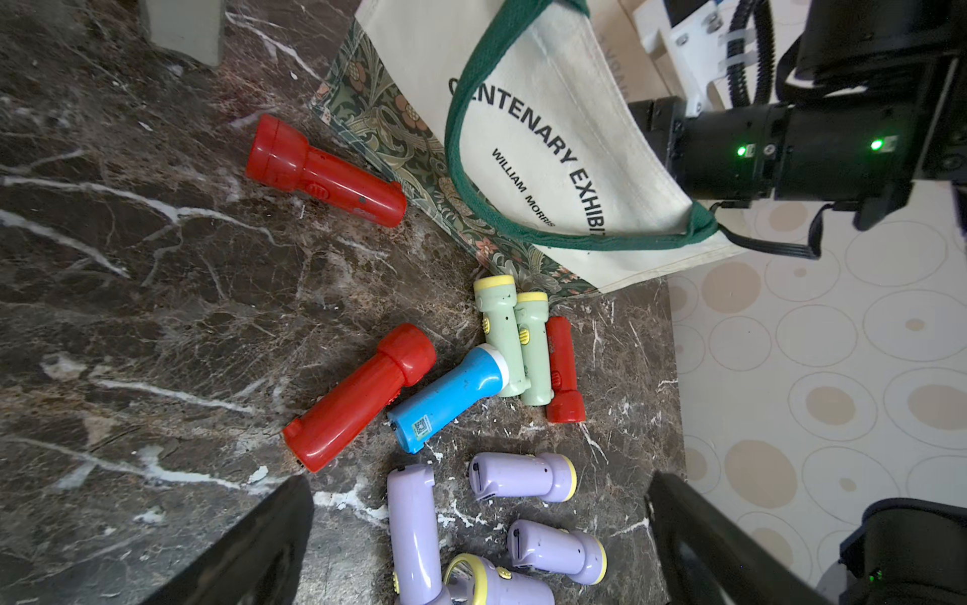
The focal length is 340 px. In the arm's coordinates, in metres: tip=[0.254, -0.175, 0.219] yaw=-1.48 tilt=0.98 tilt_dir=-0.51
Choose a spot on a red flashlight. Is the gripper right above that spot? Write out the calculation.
Red flashlight: at (317, 435)
Spot straight below the gripper: (309, 445)
Gap right in the image ≈ 0.005 m
Gap up in the image ≈ 0.006 m
Image right, in the arm's axes = (cos(yaw), sin(yaw)) = (cos(-1.48), sin(-1.48)) = (0.091, -0.996)
Image up, in the arm's axes = (-sin(yaw), cos(yaw)) = (0.996, 0.091)
Move = gap right · image right + gap up · image up = 0.005 · (0.091, -0.996) + 0.006 · (0.996, 0.091) = (0.006, -0.004) m
New position = tip + move = (0.254, -0.175) + (0.006, -0.004) = (0.260, -0.179) m
Distance to move = √(0.006² + (-0.004)²) = 0.007 m
Lined up (within 0.02 m)? 0.007 < 0.02, so yes
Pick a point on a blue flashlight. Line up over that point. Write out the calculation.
Blue flashlight: at (478, 379)
Spot straight below the gripper: (309, 445)
Gap right in the image ≈ 0.139 m
Gap up in the image ≈ 0.047 m
Image right, in the arm's axes = (cos(yaw), sin(yaw)) = (cos(-1.48), sin(-1.48)) = (0.091, -0.996)
Image up, in the arm's axes = (-sin(yaw), cos(yaw)) = (0.996, 0.091)
Move = gap right · image right + gap up · image up = 0.139 · (0.091, -0.996) + 0.047 · (0.996, 0.091) = (0.059, -0.134) m
New position = tip + move = (0.254, -0.175) + (0.059, -0.134) = (0.313, -0.309) m
Distance to move = √(0.059² + (-0.134)²) = 0.146 m
Lined up to begin with (within 0.02 m)? 0.146 ≥ 0.02, so no
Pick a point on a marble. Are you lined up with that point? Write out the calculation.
Marble: at (196, 295)
Spot straight below the gripper: (309, 445)
Gap right in the image ≈ -0.075 m
Gap up in the image ≈ 0.092 m
Image right, in the arm's axes = (cos(yaw), sin(yaw)) = (cos(-1.48), sin(-1.48)) = (0.091, -0.996)
Image up, in the arm's axes = (-sin(yaw), cos(yaw)) = (0.996, 0.091)
Move = gap right · image right + gap up · image up = -0.075 · (0.091, -0.996) + 0.092 · (0.996, 0.091) = (0.085, 0.083) m
New position = tip + move = (0.254, -0.175) + (0.085, 0.083) = (0.339, -0.092) m
Distance to move = √(0.085² + 0.083²) = 0.119 m
Lined up (within 0.02 m)? 0.119 ≥ 0.02, so no
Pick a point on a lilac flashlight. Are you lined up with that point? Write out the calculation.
Lilac flashlight: at (505, 475)
Spot straight below the gripper: (309, 445)
Gap right in the image ≈ 0.177 m
Gap up in the image ≈ -0.035 m
Image right, in the arm's axes = (cos(yaw), sin(yaw)) = (cos(-1.48), sin(-1.48)) = (0.091, -0.996)
Image up, in the arm's axes = (-sin(yaw), cos(yaw)) = (0.996, 0.091)
Move = gap right · image right + gap up · image up = 0.177 · (0.091, -0.996) + (-0.035) · (0.996, 0.091) = (-0.019, -0.179) m
New position = tip + move = (0.254, -0.175) + (-0.019, -0.179) = (0.235, -0.354) m
Distance to move = √((-0.019)² + (-0.179)²) = 0.180 m
Lined up (within 0.02 m)? 0.180 ≥ 0.02, so no
